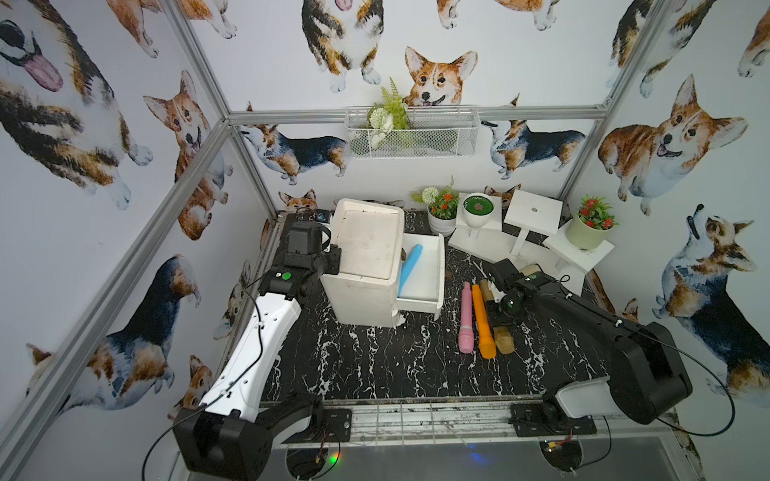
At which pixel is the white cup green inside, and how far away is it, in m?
(477, 208), 0.925 m
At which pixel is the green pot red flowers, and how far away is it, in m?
(586, 231), 0.845 m
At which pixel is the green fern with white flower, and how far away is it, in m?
(381, 122), 0.835 m
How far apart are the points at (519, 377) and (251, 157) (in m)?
1.111
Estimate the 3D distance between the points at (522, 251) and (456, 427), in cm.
59.3
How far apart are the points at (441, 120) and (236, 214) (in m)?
0.671
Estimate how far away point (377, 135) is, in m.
0.863
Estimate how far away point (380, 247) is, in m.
0.816
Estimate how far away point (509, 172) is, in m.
1.145
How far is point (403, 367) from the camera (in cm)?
84.7
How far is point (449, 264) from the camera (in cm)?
106.8
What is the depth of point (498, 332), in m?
0.823
